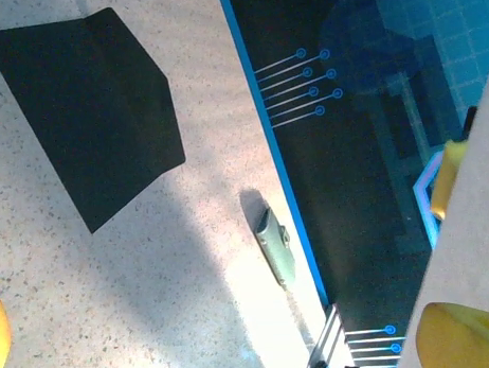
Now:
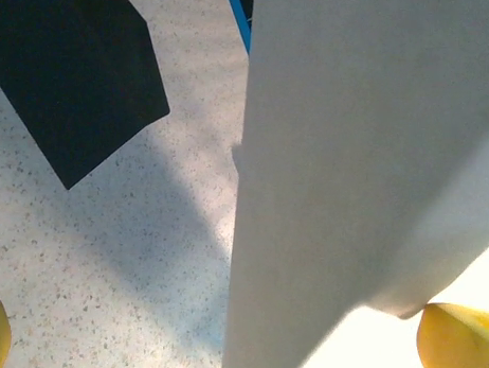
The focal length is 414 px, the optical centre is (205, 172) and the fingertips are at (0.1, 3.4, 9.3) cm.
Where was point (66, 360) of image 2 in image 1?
out of view
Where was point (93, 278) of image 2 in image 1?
[112, 319]
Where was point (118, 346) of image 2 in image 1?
out of view
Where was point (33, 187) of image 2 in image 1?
[61, 230]
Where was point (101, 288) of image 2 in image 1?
[119, 330]
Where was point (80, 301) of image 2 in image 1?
[100, 342]
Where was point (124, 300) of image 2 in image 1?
[140, 342]
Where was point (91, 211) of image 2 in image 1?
[112, 254]
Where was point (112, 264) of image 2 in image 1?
[130, 306]
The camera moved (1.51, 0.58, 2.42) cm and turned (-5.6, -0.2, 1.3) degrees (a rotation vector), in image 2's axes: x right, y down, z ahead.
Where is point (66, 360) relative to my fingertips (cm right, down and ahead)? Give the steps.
Match in image 1: out of view, so can't triangulate
Estimated depth ~ 28.6 cm
Right of the camera = (x - centre x) * depth / focal length = (66 - 205) * 28.6 / 414 = -9.6 cm
Down from the camera = (y - centre y) * depth / focal length = (360 - 172) * 28.6 / 414 = 13.0 cm
Offset = (right, down, depth) - fingertips = (-9.6, 13.0, 28.6) - (0.1, 3.4, 9.3) = (-9.7, 9.6, 19.3) cm
Between the fingers? no
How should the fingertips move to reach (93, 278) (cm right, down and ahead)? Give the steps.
Match in image 1: (112, 319)
Lens distortion: small
Corrected for the turn = (112, 319) rotated by (5.6, 0.2, -1.3) degrees = (119, 277)
Parallax in x = 119 - 93 = 26 px
Pixels from centre = 119 - 205 = -86 px
Depth = (focal length * move right - pixels from centre * move ahead) / parallax = (414 * 1.51 - (-86) * 2.42) / 26 = (625.14 - (-208.12)) / 26 = 833.26 / 26 = 32.0 cm
Right of the camera = (x - centre x) * depth / focal length = (93 - 205) * 32.0 / 414 = -8.7 cm
Down from the camera = (y - centre y) * depth / focal length = (278 - 172) * 32.0 / 414 = 8.2 cm
Offset = (right, down, depth) - fingertips = (-8.7, 8.2, 32.0) - (0.1, 3.4, 9.3) = (-8.8, 4.8, 22.7) cm
Between the fingers? no
